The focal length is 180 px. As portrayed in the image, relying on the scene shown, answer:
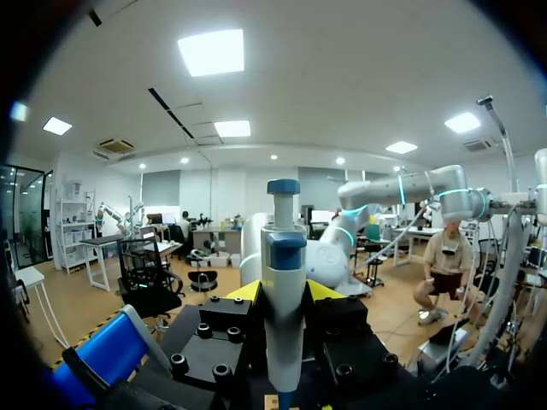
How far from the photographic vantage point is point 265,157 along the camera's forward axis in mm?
4522

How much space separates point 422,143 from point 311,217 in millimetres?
3659

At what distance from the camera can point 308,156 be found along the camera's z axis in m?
4.46

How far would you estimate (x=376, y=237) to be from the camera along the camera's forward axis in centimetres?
241.8

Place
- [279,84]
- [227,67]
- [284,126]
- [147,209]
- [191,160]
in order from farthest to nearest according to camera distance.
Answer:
[147,209], [191,160], [284,126], [279,84], [227,67]

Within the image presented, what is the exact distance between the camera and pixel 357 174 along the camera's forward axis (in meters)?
5.89

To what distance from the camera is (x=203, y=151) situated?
365.9cm

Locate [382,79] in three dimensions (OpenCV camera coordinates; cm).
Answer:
(115.6, -154.8, 142.0)

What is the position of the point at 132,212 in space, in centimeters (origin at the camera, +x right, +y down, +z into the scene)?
(-263.3, -3.1, 240.9)

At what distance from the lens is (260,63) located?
53.86 inches

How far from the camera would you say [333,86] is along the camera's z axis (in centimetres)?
175.4

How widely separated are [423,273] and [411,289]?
799mm

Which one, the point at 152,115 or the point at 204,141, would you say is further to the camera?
the point at 204,141

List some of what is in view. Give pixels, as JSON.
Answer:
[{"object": "pipette", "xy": [282, 257]}]

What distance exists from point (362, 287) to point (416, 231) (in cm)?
150.7

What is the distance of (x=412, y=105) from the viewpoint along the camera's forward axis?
5.725 feet

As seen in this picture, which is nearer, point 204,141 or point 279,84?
point 279,84

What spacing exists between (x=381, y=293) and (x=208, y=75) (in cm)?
352.9
